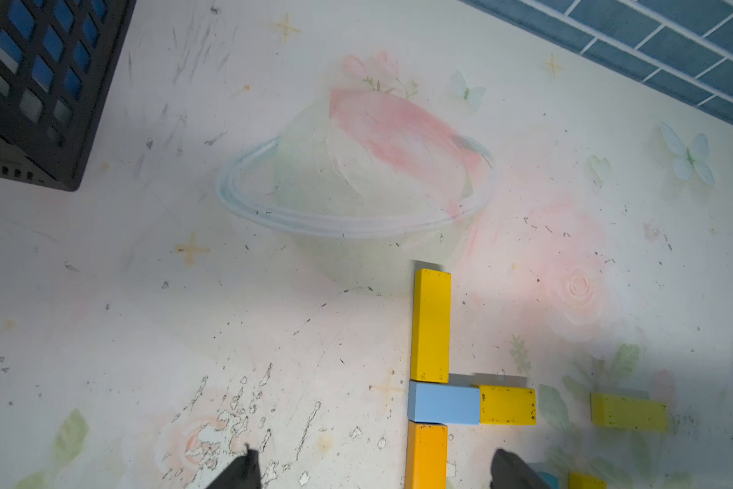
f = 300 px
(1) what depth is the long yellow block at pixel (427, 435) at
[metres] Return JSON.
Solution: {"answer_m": 0.241}
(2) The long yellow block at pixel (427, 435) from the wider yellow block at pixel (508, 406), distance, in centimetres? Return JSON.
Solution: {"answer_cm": 8.0}
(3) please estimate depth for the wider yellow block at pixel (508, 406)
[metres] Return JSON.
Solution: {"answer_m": 0.266}
